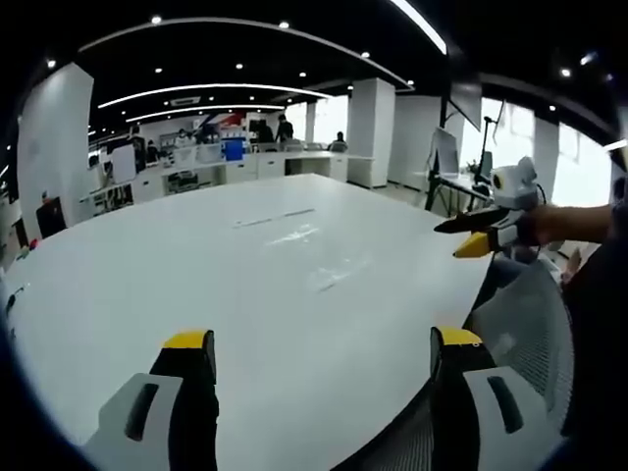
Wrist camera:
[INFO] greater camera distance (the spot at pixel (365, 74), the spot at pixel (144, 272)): The spot at pixel (365, 74).
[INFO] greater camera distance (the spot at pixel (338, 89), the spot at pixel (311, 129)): The spot at pixel (311, 129).
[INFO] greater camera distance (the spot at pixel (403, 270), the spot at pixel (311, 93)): The spot at pixel (311, 93).
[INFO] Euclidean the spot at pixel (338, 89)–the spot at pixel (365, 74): 1.37 meters.
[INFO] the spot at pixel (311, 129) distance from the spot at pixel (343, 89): 1.80 meters.
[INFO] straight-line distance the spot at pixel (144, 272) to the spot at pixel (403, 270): 0.61 meters.
